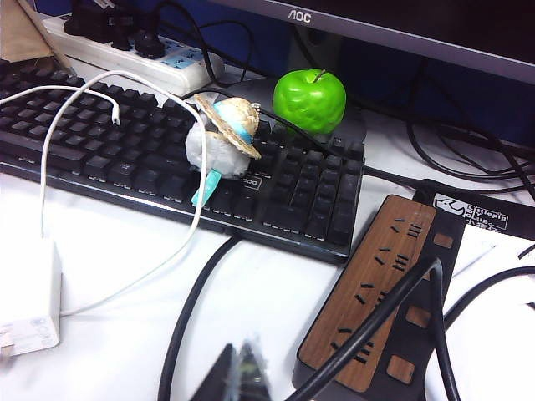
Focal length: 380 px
How wide does the hand have to open to take the green apple in centimeters?
7.9
Compare the depth of the green apple and the straw hat. Which is farther?
green apple
Give the depth of the wood-patterned power strip relative to the camera. (in centimeters)
31.5
Depth estimate for the black keyboard, please. (in centimeters)
31.9
